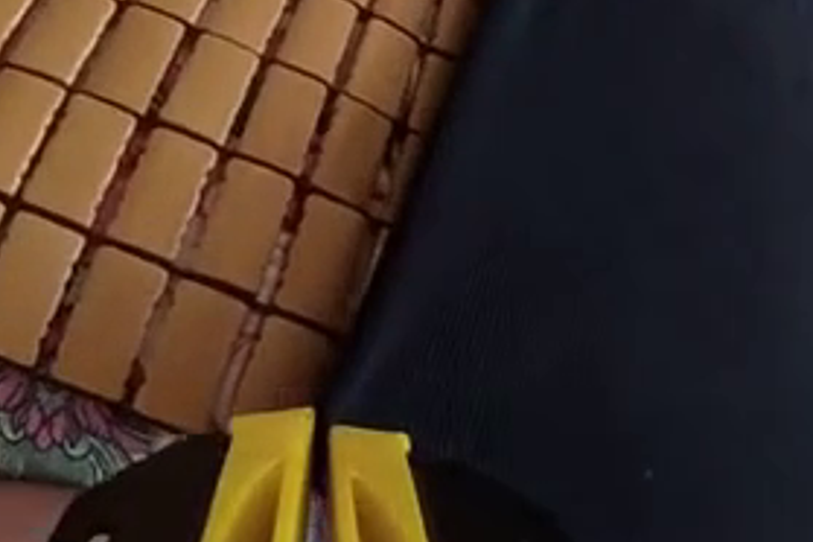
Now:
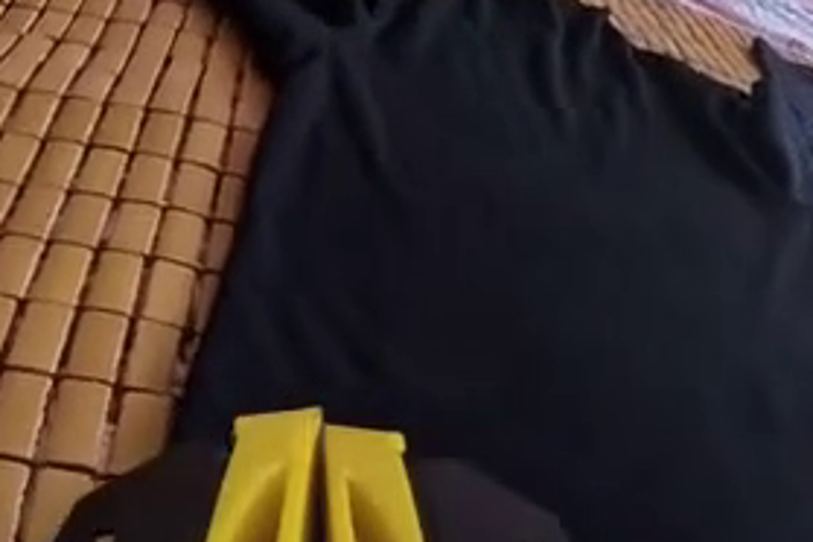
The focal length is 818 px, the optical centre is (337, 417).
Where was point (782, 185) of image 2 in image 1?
out of view
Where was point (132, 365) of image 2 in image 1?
[324, 157]
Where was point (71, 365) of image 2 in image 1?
[245, 138]
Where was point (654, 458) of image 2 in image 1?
out of view
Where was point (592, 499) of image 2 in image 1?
[781, 468]
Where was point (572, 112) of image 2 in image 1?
out of view
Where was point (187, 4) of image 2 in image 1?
out of view
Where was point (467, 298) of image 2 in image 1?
[711, 177]
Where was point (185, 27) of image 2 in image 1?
out of view
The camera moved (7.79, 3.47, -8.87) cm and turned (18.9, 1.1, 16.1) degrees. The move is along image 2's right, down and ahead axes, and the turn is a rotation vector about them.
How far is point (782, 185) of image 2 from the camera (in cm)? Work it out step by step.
Same point in image 1: out of view, so can't triangulate
Estimated depth ≈ 72.2 cm
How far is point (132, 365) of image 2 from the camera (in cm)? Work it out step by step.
Same point in image 1: (324, 157)
Lens distortion: small
Corrected for the turn = (324, 157) rotated by (-18.9, -1.1, -16.1) degrees = (278, 447)
Disparity in x = 278 − 132 = 146 px
Pixels from centre = 278 − 337 = -59 px
Depth = (focal length × move right − pixels from centre × move ahead) / disparity = (818 × 7.79 − (-59) × (-8.87)) / 146 = (6372.22 − 523.33) / 146 = 5848.89 / 146 = 40.1 cm
